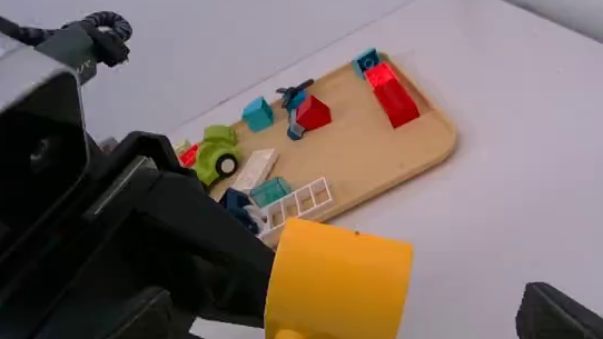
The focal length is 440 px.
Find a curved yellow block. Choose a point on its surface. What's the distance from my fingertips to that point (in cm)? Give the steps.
Where the fingertips would meet: at (348, 309), depth ~ 9.5 cm
Curved yellow block: at (340, 283), depth ~ 10.0 cm
Ahead = object depth - fingertip depth = 10.0 - 9.5 = 0.5 cm
Right of the fingertips ~ -0.2 cm
Down from the fingertips ~ -0.4 cm
Total distance = sqrt(ahead**2 + right**2 + down**2) = sqrt(0.5**2 + (-0.2)**2 + (-0.4)**2) = 0.7 cm
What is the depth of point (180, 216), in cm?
13.7
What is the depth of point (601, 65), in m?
0.415
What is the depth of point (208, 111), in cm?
73.8
